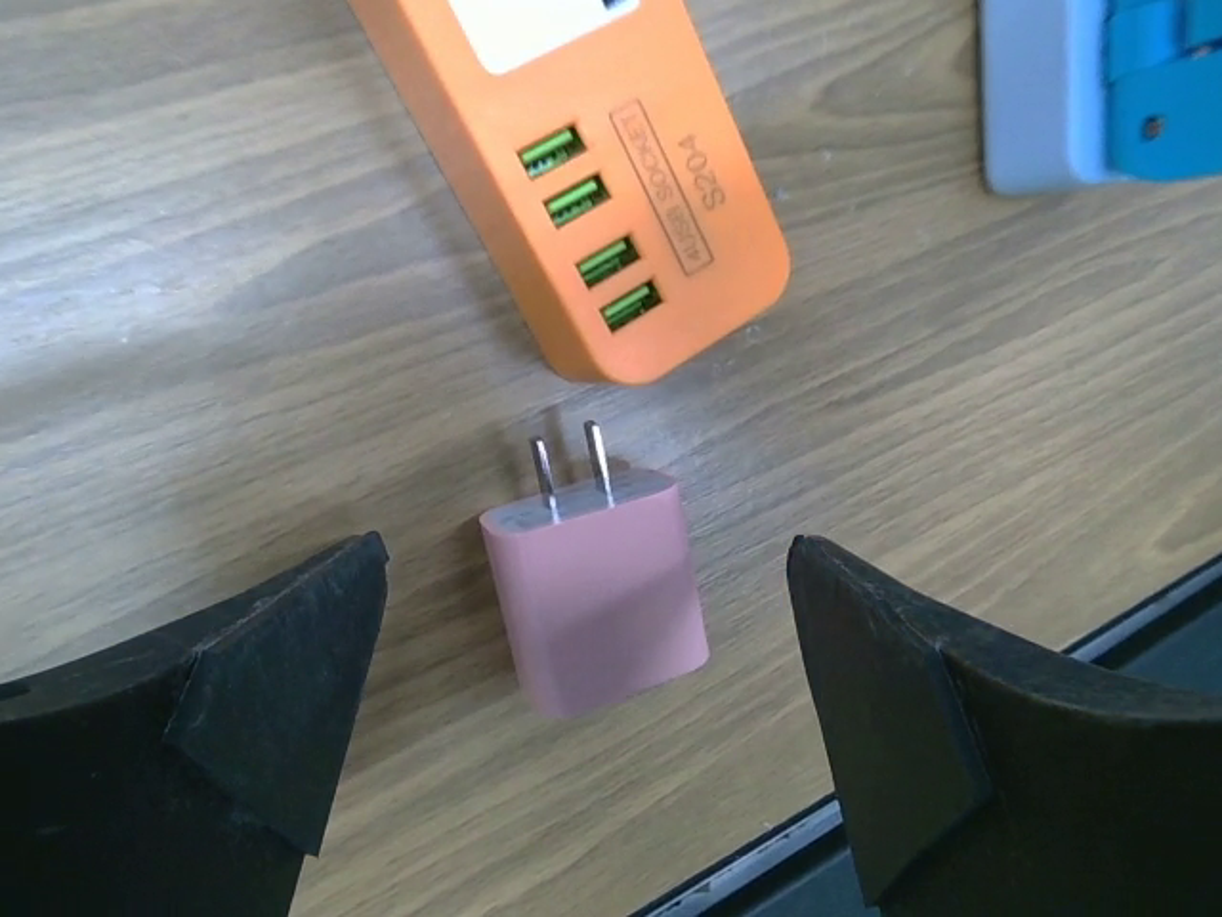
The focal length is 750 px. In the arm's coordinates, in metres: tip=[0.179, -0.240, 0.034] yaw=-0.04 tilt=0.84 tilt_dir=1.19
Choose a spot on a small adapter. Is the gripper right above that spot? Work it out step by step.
Small adapter: pixel (592, 558)
Where the gripper would land: (585, 549)
Offset right in the picture ≈ 0.001 m
Offset up in the picture ≈ -0.002 m
Picture right, in the arm's axes = (cos(yaw), sin(yaw)) = (cos(-0.04), sin(-0.04)) = (0.999, -0.040)
Picture up, in the arm's axes = (-sin(yaw), cos(yaw)) = (0.040, 0.999)
Move = offset right × picture right + offset up × picture up = 0.001 × (0.999, -0.040) + (-0.002) × (0.040, 0.999) = (0.001, -0.002) m
Goal = tip + move = (0.179, -0.240) + (0.001, -0.002) = (0.180, -0.242) m
Distance to move = √(0.001² + (-0.002)²) = 0.002 m
Lined up (within 0.02 m)? 0.002 < 0.02, so yes
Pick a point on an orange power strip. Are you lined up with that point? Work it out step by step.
Orange power strip: pixel (575, 119)
Where the gripper would land: (585, 549)
Offset right in the picture ≈ -0.004 m
Offset up in the picture ≈ 0.080 m
Picture right, in the arm's axes = (cos(yaw), sin(yaw)) = (cos(-0.04), sin(-0.04)) = (0.999, -0.040)
Picture up, in the arm's axes = (-sin(yaw), cos(yaw)) = (0.040, 0.999)
Move = offset right × picture right + offset up × picture up = -0.004 × (0.999, -0.040) + 0.080 × (0.040, 0.999) = (-0.001, 0.080) m
Goal = tip + move = (0.179, -0.240) + (-0.001, 0.080) = (0.178, -0.160) m
Distance to move = √((-0.001)² + 0.080²) = 0.080 m
Lined up (within 0.02 m)? 0.080 ≥ 0.02, so no
